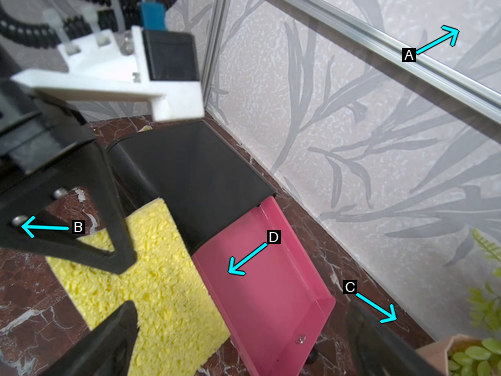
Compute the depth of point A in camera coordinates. 374 millimeters
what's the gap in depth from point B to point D 193 millimeters
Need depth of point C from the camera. 499 millimeters
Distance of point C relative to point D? 442 millimeters
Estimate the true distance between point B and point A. 597 millimeters
